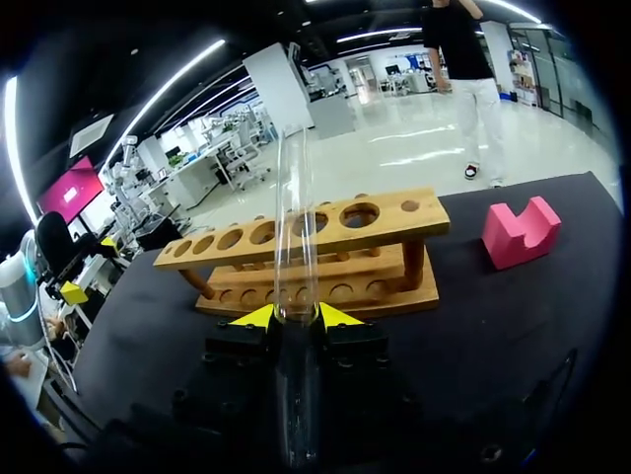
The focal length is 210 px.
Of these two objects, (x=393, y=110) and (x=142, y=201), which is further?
(x=393, y=110)

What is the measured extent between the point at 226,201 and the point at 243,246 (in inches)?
117.89

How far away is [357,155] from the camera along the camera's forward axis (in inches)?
96.39

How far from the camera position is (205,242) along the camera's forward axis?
158 mm

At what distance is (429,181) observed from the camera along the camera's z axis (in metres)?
1.544

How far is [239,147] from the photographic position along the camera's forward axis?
9.703 ft

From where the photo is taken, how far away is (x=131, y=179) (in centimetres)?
204.8

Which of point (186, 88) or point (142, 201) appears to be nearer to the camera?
point (142, 201)

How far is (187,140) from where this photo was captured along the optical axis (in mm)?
5182

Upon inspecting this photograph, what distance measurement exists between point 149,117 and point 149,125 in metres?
0.612

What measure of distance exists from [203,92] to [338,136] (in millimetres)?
4142

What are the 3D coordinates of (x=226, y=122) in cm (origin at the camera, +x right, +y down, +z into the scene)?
(-166.7, -233.7, 391.7)

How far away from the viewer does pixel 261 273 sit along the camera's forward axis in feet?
0.684

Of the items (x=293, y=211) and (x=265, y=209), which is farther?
(x=265, y=209)

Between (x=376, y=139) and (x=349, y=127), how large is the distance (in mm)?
824

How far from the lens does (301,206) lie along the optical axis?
104 mm

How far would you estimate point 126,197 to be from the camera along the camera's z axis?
2.163m

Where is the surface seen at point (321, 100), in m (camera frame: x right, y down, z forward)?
(0.329, -2.204, 3.049)

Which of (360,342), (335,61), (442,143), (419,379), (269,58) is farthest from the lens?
(335,61)

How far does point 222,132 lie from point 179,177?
5.125 feet

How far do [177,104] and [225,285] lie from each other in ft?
20.508

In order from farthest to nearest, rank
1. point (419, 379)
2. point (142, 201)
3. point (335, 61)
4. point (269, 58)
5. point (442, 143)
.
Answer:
point (335, 61)
point (269, 58)
point (142, 201)
point (442, 143)
point (419, 379)

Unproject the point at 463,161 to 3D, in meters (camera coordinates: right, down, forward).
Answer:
(1.633, -0.693, 1.559)
